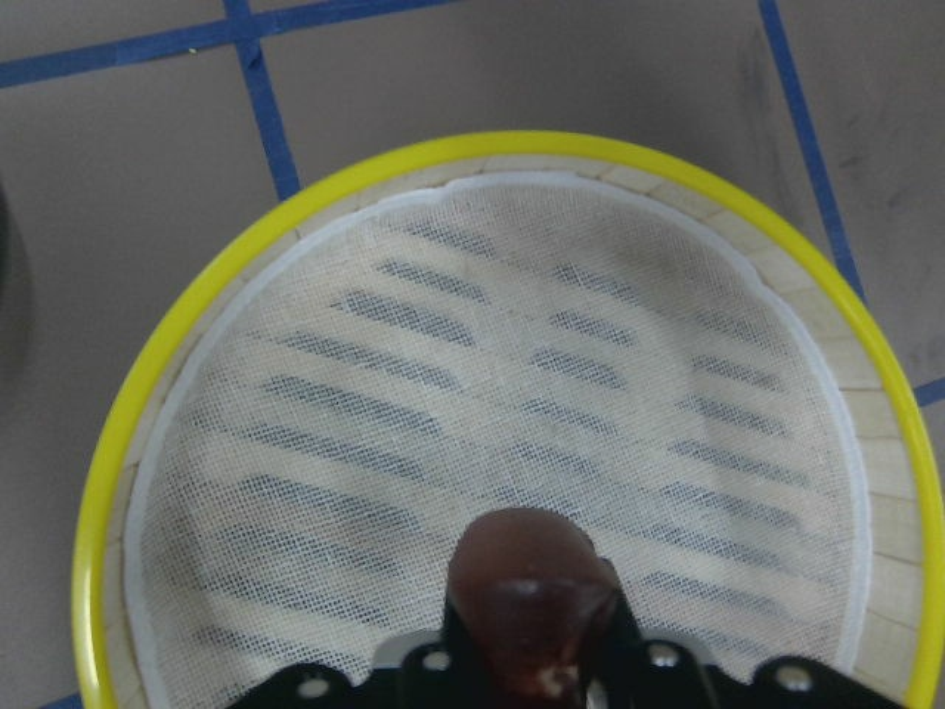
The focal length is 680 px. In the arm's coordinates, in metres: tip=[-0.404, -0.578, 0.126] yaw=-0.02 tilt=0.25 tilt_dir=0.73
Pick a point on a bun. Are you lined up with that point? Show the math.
Bun: pixel (530, 584)
Where the gripper would land: (529, 602)
Gap right in the image ≈ -0.008 m
Gap up in the image ≈ 0.013 m
Image right, in the arm's axes = (cos(yaw), sin(yaw)) = (cos(-0.02), sin(-0.02)) = (1.000, -0.020)
Image up, in the arm's axes = (-sin(yaw), cos(yaw)) = (0.020, 1.000)
Move = gap right * image right + gap up * image up = -0.008 * (1.000, -0.020) + 0.013 * (0.020, 1.000) = (-0.008, 0.013) m
Goal = tip + move = (-0.404, -0.578) + (-0.008, 0.013) = (-0.412, -0.565) m
Length of the move = sqrt((-0.008)^2 + 0.013^2) = 0.015 m
Lined up (within 0.02 m)? 0.015 < 0.02, so yes
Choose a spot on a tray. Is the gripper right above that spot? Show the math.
Tray: pixel (117, 473)
Where the gripper would land: (529, 602)
Gap right in the image ≈ -0.095 m
Gap up in the image ≈ 0.031 m
Image right, in the arm's axes = (cos(yaw), sin(yaw)) = (cos(-0.02), sin(-0.02)) = (1.000, -0.020)
Image up, in the arm's axes = (-sin(yaw), cos(yaw)) = (0.020, 1.000)
Move = gap right * image right + gap up * image up = -0.095 * (1.000, -0.020) + 0.031 * (0.020, 1.000) = (-0.094, 0.033) m
Goal = tip + move = (-0.404, -0.578) + (-0.094, 0.033) = (-0.498, -0.545) m
Length of the move = sqrt((-0.094)^2 + 0.033^2) = 0.100 m
Lined up (within 0.02 m)? 0.100 >= 0.02, so no
